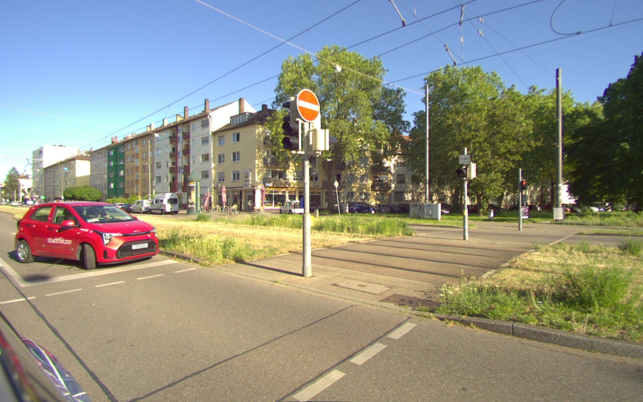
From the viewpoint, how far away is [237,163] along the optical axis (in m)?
50.2

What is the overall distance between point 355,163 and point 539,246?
3974 centimetres

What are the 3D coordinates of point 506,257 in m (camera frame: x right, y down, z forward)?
(4.70, 1.38, 8.27)

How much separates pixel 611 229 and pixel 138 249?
22563 millimetres

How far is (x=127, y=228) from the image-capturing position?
7.71 m

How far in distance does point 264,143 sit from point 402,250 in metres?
40.8

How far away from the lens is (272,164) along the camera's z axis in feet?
156

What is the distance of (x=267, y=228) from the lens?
17.7 meters

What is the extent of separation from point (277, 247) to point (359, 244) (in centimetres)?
278

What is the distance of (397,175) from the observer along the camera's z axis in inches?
2382

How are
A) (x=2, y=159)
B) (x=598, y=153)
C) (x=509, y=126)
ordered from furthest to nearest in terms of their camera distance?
(x=2, y=159)
(x=598, y=153)
(x=509, y=126)

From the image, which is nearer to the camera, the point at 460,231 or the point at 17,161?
the point at 460,231

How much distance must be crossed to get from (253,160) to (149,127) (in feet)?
151

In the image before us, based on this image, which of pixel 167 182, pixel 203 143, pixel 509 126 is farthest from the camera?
pixel 167 182

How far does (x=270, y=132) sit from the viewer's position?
41882 mm

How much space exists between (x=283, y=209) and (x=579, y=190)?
35.2 m

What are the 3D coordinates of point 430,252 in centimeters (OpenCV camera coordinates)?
(313, 139, 918)

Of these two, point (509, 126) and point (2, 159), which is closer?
point (509, 126)

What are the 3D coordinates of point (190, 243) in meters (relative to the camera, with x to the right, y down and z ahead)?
(-3.57, 1.19, 9.45)

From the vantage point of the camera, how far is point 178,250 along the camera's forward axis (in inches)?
354

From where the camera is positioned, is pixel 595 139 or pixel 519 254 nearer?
pixel 519 254

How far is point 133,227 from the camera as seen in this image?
783 centimetres

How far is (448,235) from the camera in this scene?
49.7 ft
